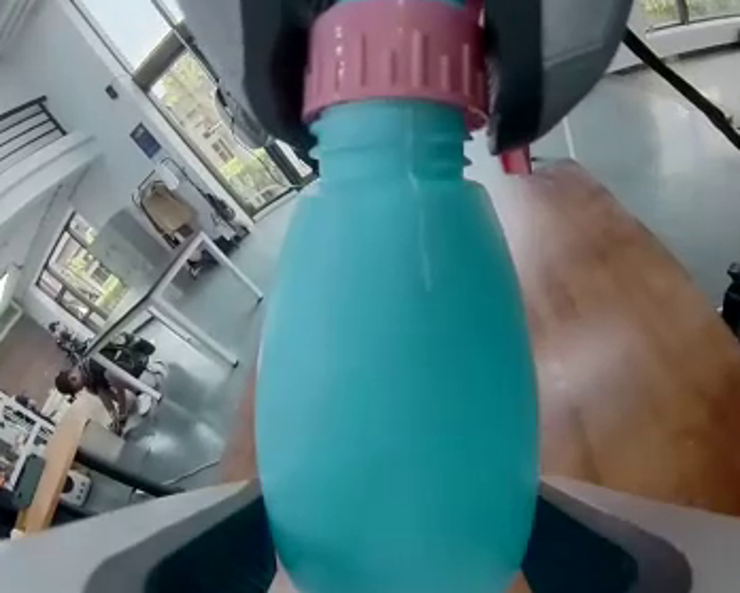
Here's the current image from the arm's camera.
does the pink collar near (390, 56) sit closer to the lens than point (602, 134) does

Yes

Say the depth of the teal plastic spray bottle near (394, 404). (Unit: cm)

6.5 cm

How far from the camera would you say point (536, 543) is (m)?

0.079 m

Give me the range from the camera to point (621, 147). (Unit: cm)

171.5 cm

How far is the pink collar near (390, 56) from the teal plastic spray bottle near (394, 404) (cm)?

7.5 cm

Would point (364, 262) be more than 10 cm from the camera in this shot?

No

